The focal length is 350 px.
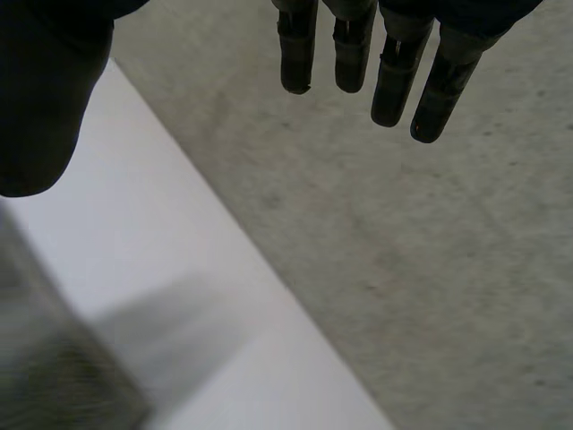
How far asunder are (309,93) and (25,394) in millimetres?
485

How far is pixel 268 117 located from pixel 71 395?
0.44 meters

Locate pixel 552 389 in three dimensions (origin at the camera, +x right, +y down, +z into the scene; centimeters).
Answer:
(35.9, 23.6, 46.6)

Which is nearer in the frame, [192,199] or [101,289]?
[101,289]

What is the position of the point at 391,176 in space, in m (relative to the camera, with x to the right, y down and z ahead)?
(0.158, -0.051, 0.515)

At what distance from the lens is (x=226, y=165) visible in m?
0.60

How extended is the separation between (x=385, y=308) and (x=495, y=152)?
0.877 ft

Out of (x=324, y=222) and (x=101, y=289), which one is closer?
(x=101, y=289)

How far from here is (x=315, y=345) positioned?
524 millimetres

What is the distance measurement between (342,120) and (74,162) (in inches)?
14.26

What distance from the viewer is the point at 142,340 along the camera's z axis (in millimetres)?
326

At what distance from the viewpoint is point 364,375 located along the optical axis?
1.797ft

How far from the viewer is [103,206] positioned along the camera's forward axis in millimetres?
392

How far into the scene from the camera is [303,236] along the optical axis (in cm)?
56.4

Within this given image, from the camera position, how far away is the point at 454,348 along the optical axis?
50.3 cm

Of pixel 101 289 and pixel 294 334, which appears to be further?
pixel 294 334

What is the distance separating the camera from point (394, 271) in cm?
52.3

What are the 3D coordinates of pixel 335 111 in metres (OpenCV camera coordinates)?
(0.079, -0.152, 0.534)

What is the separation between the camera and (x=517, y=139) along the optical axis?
45.9 centimetres

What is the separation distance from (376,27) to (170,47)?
35.2 centimetres

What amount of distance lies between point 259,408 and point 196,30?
579mm
